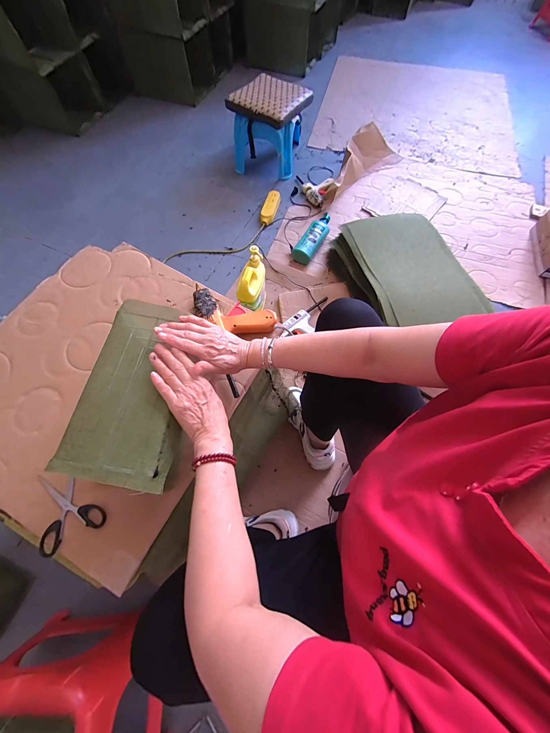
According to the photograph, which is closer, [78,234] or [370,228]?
[370,228]

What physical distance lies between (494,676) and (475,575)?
4.6cm

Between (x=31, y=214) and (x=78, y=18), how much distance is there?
3.267 ft

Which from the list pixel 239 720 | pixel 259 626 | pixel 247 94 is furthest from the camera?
pixel 247 94

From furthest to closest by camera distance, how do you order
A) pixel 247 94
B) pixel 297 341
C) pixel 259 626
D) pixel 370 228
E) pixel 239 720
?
pixel 247 94
pixel 370 228
pixel 297 341
pixel 259 626
pixel 239 720

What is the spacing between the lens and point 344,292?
102.2cm

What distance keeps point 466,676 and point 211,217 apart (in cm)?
144.1

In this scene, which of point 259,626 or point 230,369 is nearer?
point 259,626

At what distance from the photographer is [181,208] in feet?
4.140

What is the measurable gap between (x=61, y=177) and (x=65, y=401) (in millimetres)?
1407

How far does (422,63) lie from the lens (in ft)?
5.985

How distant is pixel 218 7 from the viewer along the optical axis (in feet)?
4.762

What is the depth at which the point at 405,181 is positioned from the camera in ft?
4.369

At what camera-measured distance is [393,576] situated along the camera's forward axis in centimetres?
22.7

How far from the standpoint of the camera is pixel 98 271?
67.3cm

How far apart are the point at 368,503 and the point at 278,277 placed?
932 millimetres

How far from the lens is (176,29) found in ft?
4.387

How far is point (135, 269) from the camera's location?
0.682 metres

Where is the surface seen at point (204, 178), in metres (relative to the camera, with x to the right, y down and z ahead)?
(-0.343, -0.917, 1.337)

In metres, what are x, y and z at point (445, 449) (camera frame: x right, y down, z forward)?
(0.163, 0.080, 0.263)

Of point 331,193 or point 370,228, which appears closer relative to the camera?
point 370,228

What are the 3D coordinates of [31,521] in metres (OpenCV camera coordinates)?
(-0.416, 0.265, 0.469)

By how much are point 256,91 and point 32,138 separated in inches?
49.88
